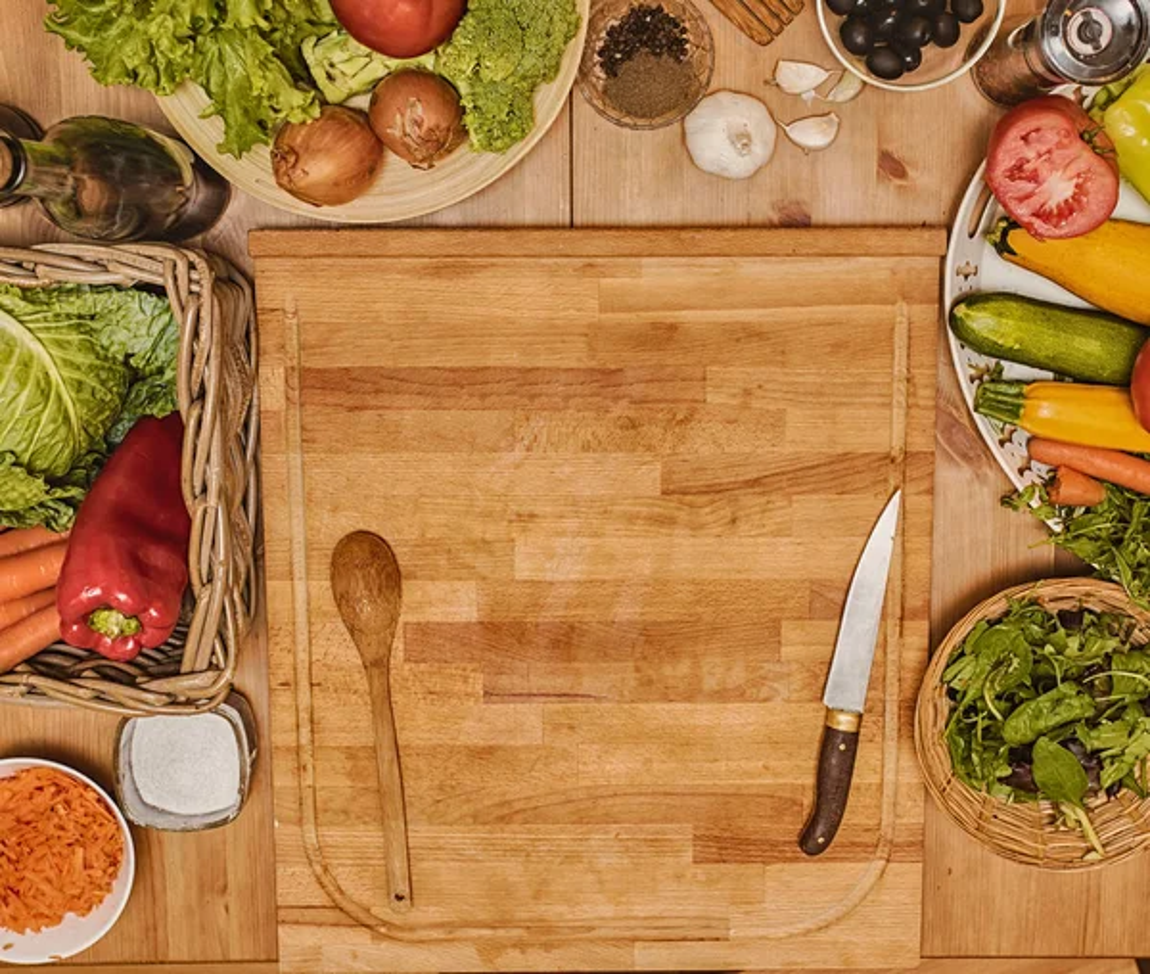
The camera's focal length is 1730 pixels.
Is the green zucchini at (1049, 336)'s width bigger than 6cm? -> No
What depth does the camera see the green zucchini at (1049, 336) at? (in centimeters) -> 118.1cm
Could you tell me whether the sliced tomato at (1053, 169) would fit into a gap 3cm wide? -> No
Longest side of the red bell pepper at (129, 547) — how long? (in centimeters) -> 15.8cm
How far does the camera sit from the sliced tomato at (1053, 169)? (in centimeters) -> 112.4cm
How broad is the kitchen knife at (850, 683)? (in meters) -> 0.027m
